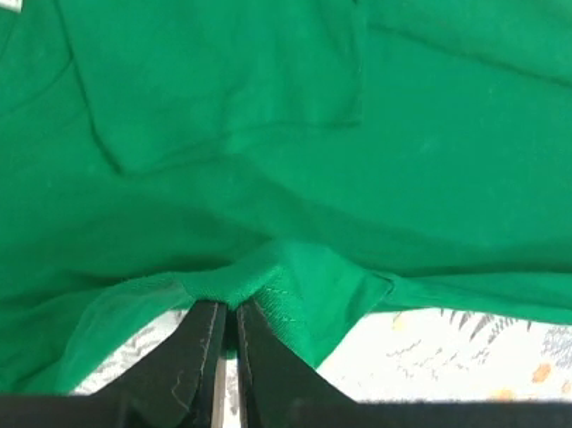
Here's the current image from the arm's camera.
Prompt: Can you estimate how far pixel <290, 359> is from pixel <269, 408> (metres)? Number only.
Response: 0.022

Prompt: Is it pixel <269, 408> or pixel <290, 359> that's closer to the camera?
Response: pixel <269, 408>

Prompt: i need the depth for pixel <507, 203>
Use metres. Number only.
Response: 0.423

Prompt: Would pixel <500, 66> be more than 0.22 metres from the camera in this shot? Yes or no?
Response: Yes

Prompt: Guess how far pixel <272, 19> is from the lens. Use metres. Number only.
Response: 0.294

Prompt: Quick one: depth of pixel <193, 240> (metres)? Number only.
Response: 0.298

